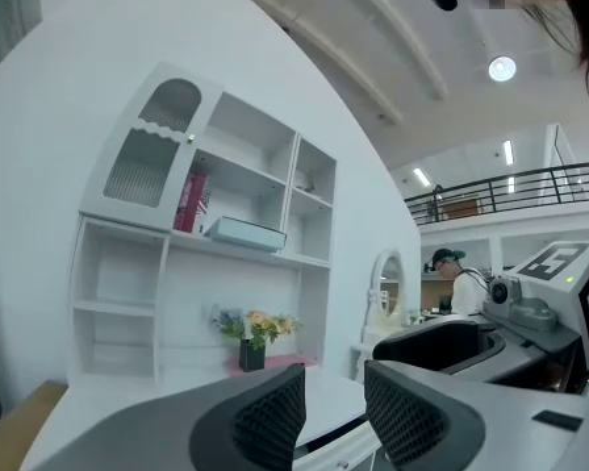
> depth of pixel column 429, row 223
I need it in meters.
3.845 m
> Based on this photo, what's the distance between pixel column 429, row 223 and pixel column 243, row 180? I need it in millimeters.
4361 mm
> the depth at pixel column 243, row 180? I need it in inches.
35.1 in
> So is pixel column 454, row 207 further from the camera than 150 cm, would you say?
yes
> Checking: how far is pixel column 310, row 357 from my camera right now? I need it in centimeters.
90.0 cm
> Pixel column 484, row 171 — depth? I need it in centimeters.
408.0 cm
